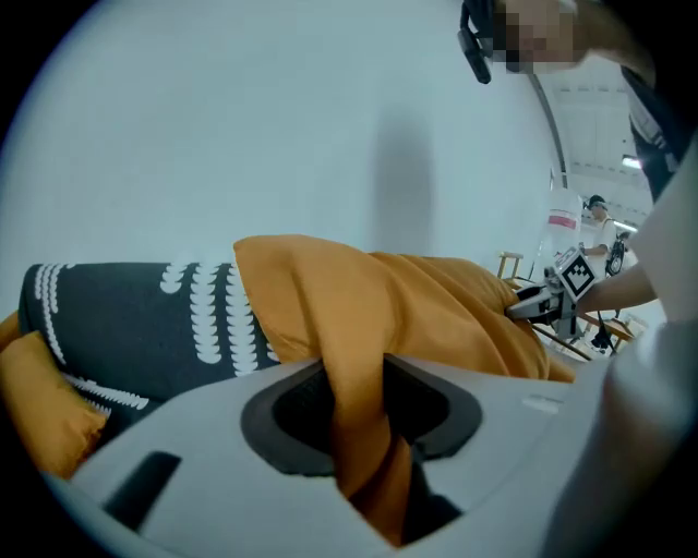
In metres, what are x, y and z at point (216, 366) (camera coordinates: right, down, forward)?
(-0.247, 0.165, 0.227)

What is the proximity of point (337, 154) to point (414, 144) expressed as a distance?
0.220 m

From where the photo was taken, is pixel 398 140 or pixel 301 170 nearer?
pixel 301 170

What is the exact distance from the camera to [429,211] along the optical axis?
42.8 cm

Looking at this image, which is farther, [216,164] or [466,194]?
[466,194]

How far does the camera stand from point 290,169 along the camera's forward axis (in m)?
0.269

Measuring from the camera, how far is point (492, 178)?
19.87 inches

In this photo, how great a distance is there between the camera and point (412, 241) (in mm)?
436

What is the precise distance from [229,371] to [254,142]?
1.398 feet

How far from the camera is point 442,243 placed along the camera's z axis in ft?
1.603

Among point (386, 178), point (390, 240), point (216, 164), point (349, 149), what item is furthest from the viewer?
point (390, 240)

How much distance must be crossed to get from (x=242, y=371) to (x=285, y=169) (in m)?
0.387

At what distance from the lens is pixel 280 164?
0.259m

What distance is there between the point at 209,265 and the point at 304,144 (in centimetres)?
29.3

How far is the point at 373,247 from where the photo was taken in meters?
0.394

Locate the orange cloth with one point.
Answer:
[360, 414]

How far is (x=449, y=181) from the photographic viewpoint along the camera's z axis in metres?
0.423

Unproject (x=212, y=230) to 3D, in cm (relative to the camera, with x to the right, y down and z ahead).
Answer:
(-26.2, -8.6, 24.7)
